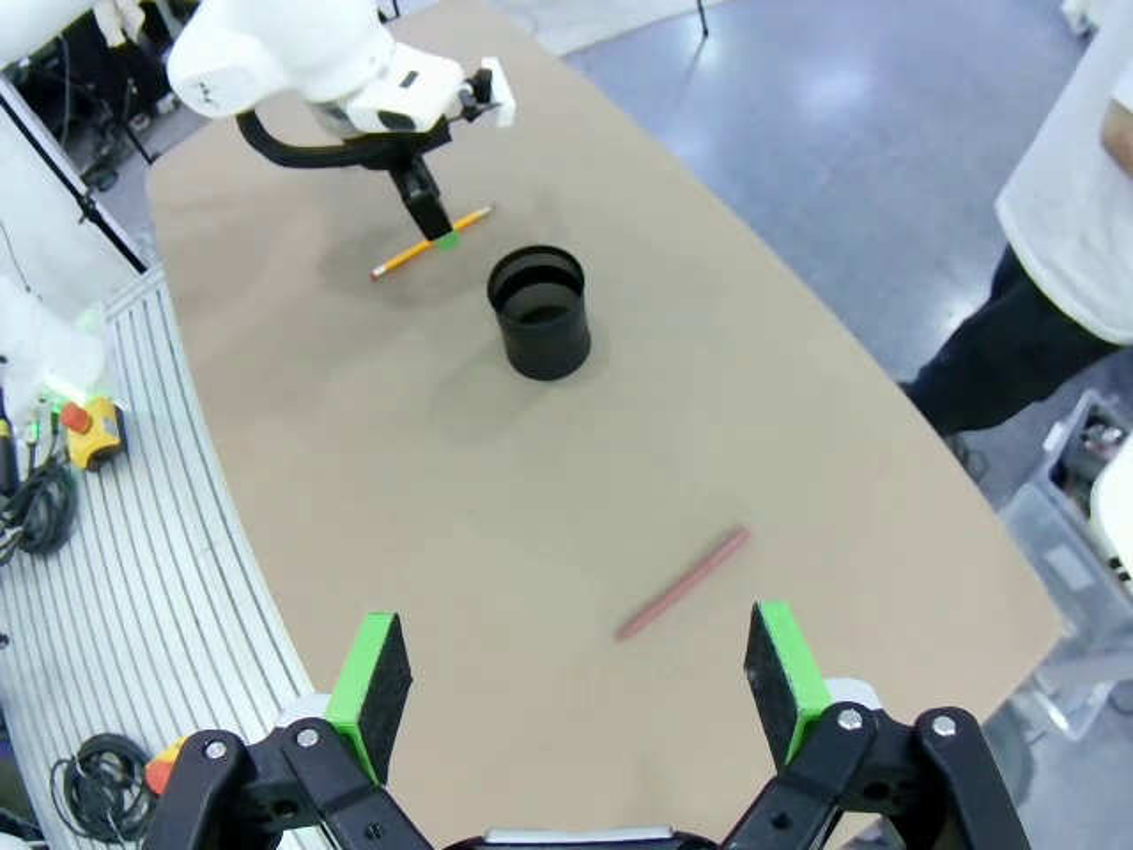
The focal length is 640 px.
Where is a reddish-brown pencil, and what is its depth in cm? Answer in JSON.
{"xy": [682, 585], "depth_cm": 51.1}
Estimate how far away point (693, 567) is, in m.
0.522
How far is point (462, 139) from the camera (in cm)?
73.1
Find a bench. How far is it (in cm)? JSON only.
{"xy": [354, 461], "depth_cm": 58.4}
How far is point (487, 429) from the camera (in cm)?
58.4
